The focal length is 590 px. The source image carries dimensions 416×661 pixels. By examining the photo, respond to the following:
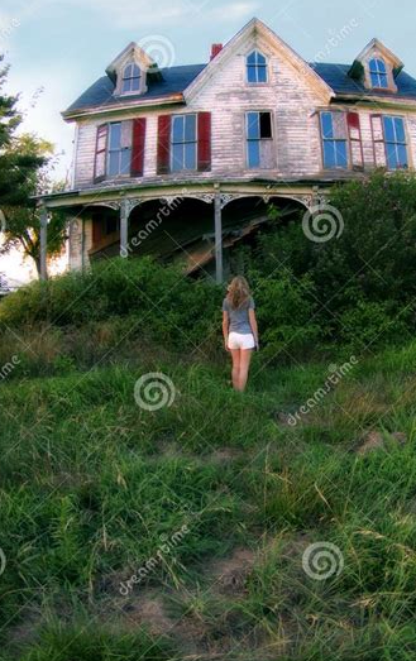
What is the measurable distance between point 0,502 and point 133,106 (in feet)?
54.7

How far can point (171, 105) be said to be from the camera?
62.3 feet

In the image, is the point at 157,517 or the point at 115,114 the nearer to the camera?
the point at 157,517

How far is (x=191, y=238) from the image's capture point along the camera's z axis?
19.1 meters

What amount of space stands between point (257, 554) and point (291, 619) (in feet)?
2.05

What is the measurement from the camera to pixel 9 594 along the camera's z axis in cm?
423

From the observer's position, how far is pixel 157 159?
18.7 m

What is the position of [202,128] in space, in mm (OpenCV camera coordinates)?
(-151, -6375, 18526)

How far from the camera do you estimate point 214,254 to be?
1787 cm

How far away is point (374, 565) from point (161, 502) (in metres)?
1.83

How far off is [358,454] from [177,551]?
7.04 feet

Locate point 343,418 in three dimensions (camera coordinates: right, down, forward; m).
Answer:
(1.52, 0.99, 6.56)

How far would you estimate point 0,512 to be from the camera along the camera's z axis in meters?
4.98

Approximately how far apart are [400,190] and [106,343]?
6973 millimetres

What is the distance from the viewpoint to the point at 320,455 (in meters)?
5.73

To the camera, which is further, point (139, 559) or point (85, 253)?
point (85, 253)

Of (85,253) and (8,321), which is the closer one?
(8,321)

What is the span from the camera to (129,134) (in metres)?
19.3

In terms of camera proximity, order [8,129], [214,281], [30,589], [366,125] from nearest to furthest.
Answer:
1. [30,589]
2. [214,281]
3. [366,125]
4. [8,129]

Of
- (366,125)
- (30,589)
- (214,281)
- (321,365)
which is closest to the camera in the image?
(30,589)

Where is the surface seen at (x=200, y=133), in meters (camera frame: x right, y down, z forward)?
(-0.23, -6.20, 18.49)

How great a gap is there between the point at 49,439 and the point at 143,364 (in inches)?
110

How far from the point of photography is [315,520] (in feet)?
15.8
